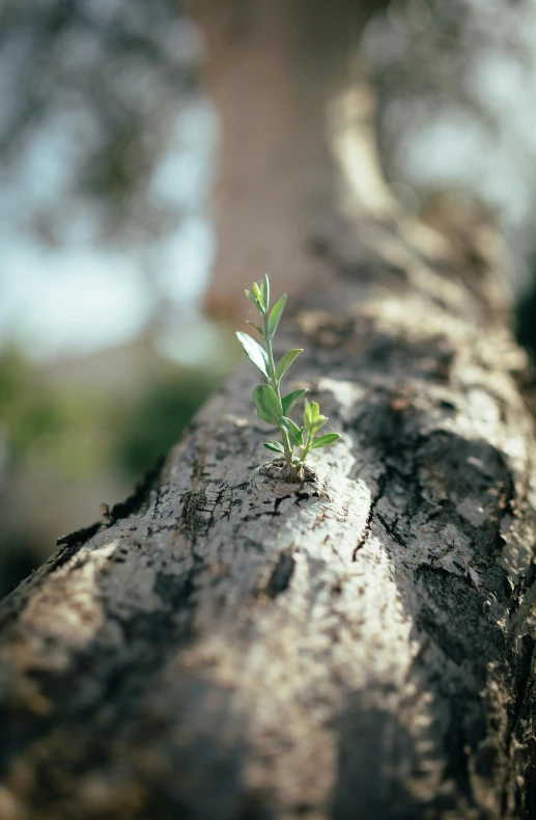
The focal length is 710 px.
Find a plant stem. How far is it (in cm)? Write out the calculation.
Pixel: (275, 384)
Endpoints: (266, 305), (289, 463)
Apparent size = sqrt((289 - 266)^2 + (463 - 305)^2) = 160 px
Actual size: about 5.9 cm
Depth = focal length * actual size / apparent size = 710 * 5.9 / 160 = 26.2 cm
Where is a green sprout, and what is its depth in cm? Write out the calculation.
Pixel: (272, 389)
Endpoints: (253, 283), (301, 472)
Apparent size = sqrt((301 - 253)^2 + (472 - 283)^2) = 195 px
Actual size: about 7.2 cm
Depth = focal length * actual size / apparent size = 710 * 7.2 / 195 = 26.2 cm
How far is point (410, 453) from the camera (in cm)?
32.1
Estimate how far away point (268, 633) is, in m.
0.216
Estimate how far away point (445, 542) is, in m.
0.278
